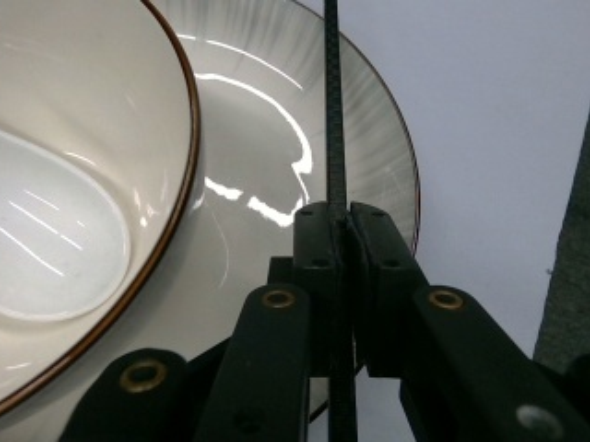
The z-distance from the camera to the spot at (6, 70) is 0.111 metres.
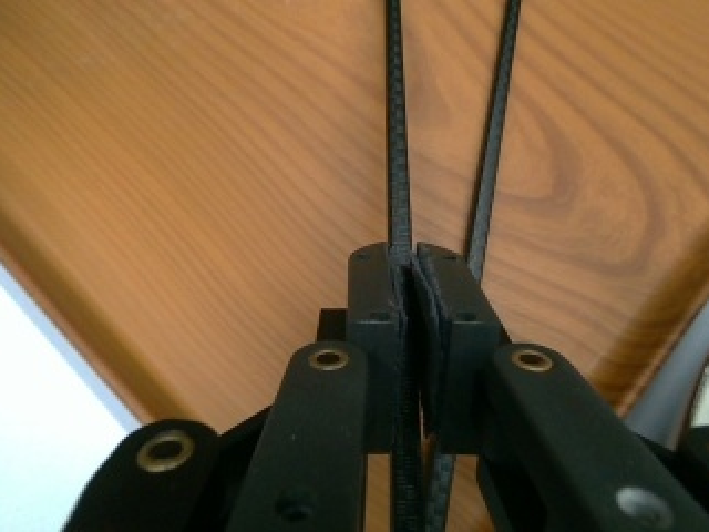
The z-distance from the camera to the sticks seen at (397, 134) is 0.119 metres.
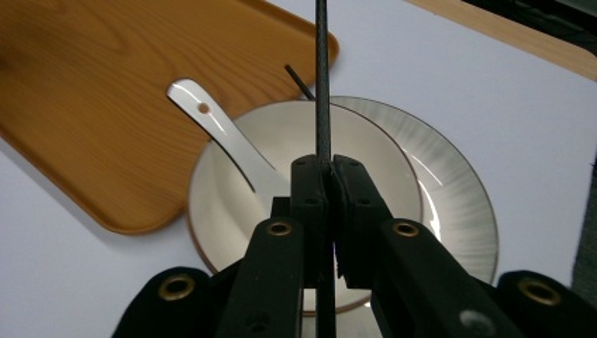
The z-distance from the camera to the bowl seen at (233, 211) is 0.154 metres.
